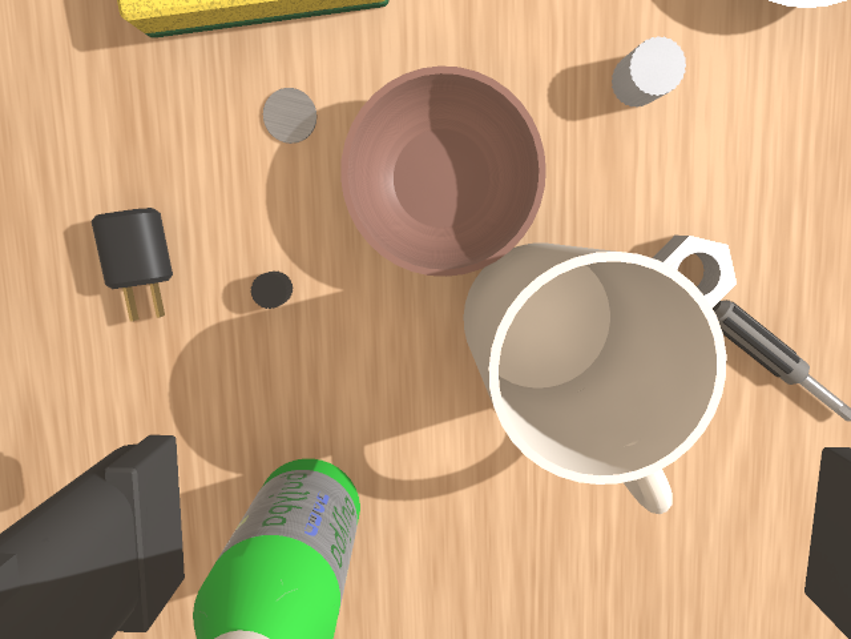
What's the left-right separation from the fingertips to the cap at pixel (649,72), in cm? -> 8.0 cm right
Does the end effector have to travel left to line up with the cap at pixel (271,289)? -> yes
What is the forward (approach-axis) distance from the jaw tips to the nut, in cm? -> 19.6 cm
